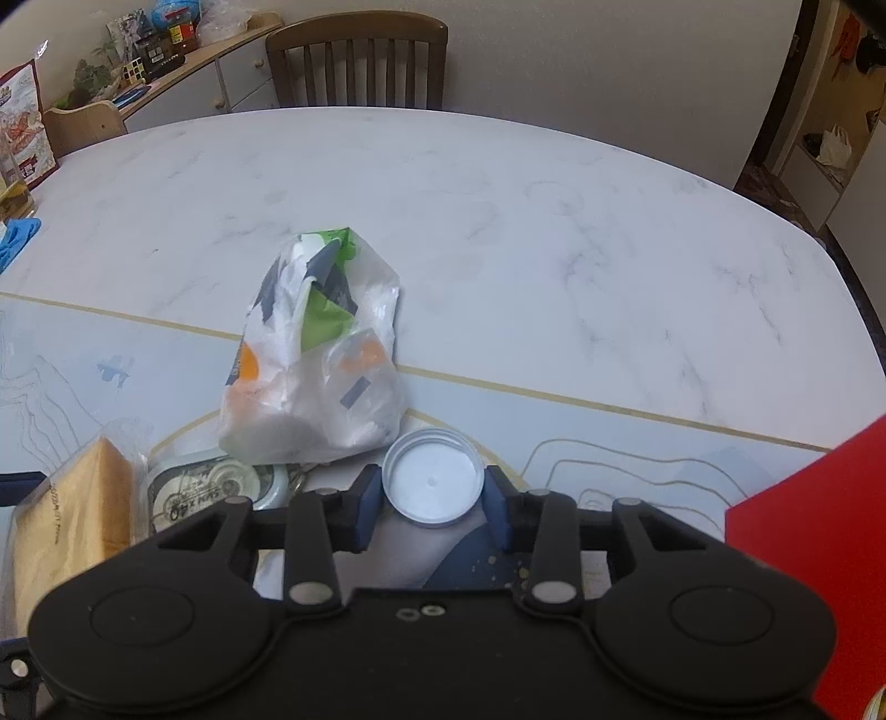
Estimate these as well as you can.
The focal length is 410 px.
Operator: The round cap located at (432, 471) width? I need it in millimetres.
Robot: 38 millimetres.
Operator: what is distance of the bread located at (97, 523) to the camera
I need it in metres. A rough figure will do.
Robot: 0.11 metres.
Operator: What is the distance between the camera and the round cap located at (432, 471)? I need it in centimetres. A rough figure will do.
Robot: 15 centimetres.
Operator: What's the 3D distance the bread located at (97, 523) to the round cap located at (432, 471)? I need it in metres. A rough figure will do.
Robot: 0.14 metres.
